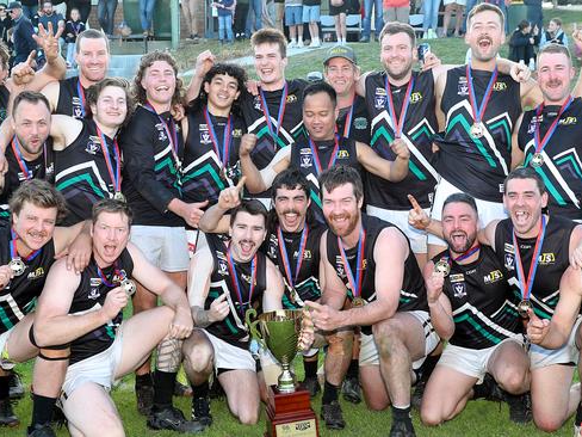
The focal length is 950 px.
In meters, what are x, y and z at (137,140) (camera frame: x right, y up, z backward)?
(-1.05, 0.54, -6.53)

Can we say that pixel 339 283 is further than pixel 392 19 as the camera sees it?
No

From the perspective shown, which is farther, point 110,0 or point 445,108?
point 110,0

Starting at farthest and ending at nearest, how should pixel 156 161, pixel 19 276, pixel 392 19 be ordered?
pixel 392 19 → pixel 156 161 → pixel 19 276

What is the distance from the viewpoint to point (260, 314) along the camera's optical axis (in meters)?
5.89

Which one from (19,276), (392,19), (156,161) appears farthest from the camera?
(392,19)

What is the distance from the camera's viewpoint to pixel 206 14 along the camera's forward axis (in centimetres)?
1880

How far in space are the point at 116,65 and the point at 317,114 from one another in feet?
36.9

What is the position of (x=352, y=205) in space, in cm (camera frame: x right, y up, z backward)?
(38, 8, -583)

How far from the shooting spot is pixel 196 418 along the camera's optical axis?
5924 mm

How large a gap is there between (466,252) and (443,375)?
0.80 m

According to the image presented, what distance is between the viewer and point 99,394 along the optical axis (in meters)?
5.42

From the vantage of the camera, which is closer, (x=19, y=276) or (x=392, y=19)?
(x=19, y=276)

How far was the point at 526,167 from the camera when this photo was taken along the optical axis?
20.3 ft

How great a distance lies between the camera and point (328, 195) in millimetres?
5857

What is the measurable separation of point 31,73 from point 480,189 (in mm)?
3228

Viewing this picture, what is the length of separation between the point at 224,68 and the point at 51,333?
2416mm

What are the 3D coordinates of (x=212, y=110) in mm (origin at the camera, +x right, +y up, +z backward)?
(-564, 779, -6854)

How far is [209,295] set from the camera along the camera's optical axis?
19.8 ft

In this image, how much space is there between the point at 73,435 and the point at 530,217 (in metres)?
2.98

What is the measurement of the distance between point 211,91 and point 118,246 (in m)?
1.69

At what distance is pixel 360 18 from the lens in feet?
62.6

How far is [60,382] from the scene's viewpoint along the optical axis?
5451 mm
